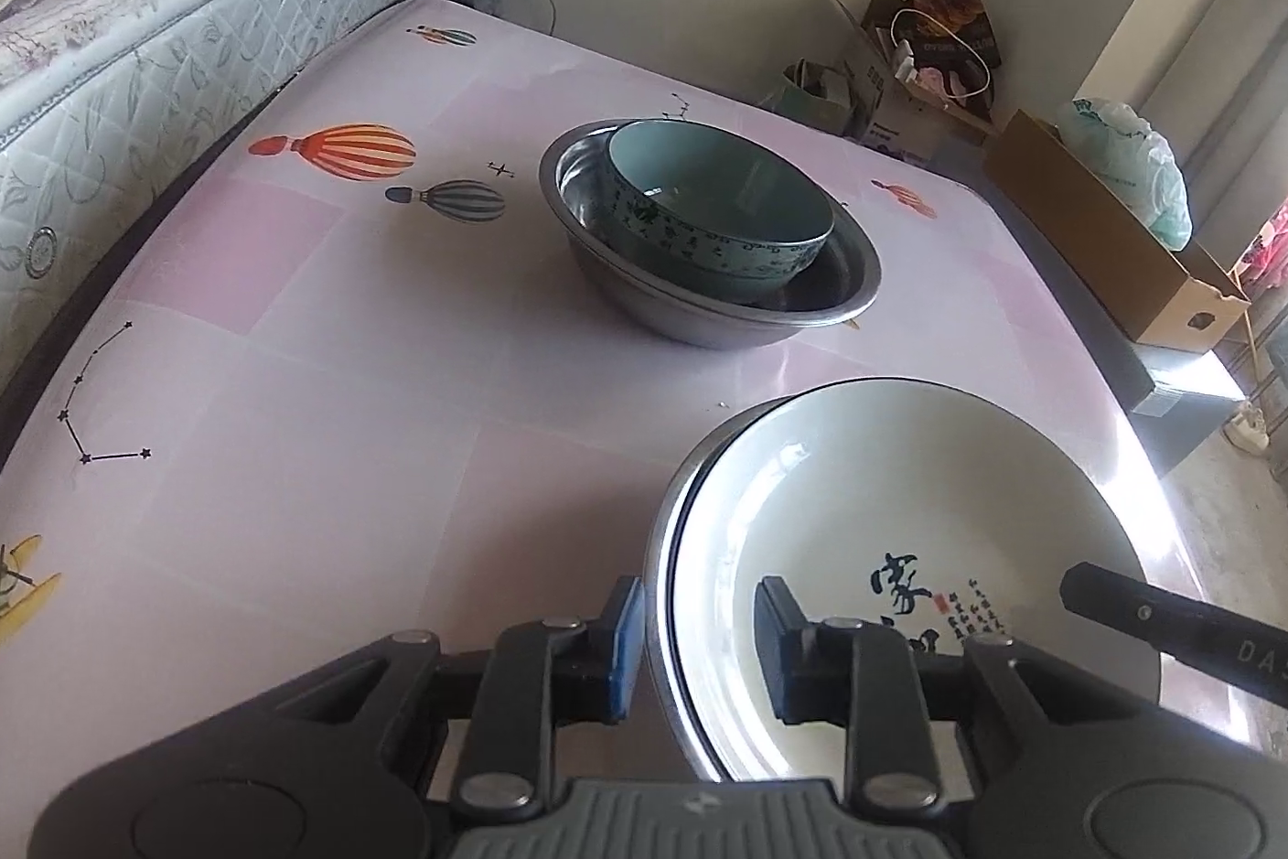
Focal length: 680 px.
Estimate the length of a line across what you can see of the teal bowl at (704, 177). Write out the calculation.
Actual size ≈ 10.0 cm
Opposite edges: (605, 168), (817, 253)
Size in the image = √((817 - 605)² + (253 - 168)²) = 228 px
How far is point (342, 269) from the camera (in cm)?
26.5
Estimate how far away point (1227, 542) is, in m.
1.33
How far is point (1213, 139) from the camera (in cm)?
102.3
